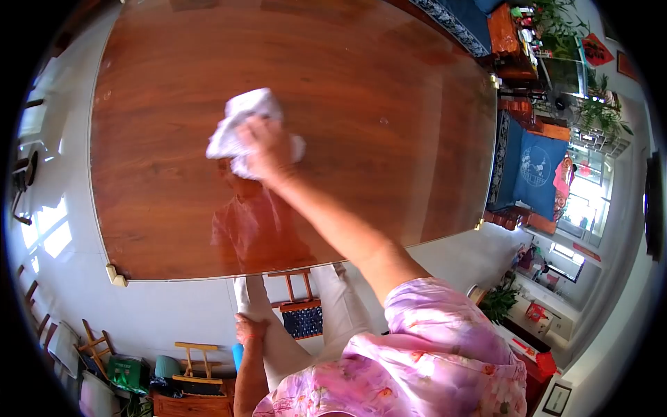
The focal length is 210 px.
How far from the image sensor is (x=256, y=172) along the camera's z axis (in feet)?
1.23

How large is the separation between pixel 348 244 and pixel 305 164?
21.4cm

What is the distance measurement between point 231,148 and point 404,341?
1.283 ft

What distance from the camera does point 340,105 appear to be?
0.45 m

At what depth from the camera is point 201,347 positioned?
100.8cm

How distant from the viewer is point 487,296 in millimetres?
2335

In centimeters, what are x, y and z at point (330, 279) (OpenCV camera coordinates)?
(-2.4, 25.8, 72.4)

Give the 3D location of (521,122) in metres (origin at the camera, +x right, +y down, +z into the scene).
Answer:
(1.626, -0.734, 1.231)

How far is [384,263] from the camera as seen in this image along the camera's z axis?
0.30 meters

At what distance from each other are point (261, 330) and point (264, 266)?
0.28 m

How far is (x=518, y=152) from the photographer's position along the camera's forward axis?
1.32m

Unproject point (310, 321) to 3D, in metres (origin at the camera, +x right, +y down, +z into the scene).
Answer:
(-0.131, 0.565, 0.933)

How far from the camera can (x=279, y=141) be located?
14.17 inches

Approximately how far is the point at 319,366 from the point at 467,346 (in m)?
0.22

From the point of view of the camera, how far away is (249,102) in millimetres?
331

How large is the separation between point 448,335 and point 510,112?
1.73 meters

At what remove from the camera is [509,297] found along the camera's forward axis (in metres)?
2.10
